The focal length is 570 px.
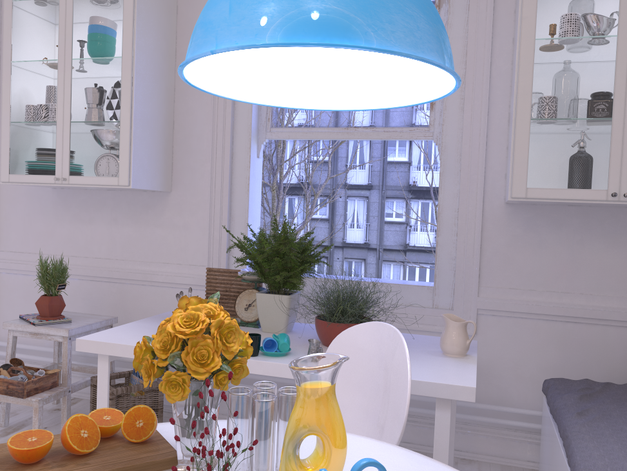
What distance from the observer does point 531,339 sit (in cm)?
272

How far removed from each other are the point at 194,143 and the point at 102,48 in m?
0.67

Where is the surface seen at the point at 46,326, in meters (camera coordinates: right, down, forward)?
(-1.33, 0.45, 2.83)

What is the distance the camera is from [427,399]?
2.80 meters

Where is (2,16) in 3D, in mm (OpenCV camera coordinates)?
(-1931, -1357, 3544)

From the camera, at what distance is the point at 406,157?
618cm

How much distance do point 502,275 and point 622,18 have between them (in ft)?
3.92

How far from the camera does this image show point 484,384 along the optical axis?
2.79m

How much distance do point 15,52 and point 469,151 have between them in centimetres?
243

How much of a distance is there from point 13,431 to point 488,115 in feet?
9.20

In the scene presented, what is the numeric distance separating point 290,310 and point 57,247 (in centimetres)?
180

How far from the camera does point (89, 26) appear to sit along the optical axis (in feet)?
9.53

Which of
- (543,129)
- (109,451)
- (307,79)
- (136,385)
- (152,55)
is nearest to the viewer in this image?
(109,451)

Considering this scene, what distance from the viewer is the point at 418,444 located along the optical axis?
112 inches

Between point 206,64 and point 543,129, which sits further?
point 543,129

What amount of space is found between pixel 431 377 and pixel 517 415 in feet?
3.59

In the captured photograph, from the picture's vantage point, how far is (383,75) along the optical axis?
1.38 metres

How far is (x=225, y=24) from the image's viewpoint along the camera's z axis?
967mm

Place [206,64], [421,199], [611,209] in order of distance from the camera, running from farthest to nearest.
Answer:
[421,199] → [611,209] → [206,64]

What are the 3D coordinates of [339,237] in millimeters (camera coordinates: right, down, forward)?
(296, 18, 6411)

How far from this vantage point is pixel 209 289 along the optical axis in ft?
9.36

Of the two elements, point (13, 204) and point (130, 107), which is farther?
point (13, 204)

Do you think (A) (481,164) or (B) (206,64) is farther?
(A) (481,164)
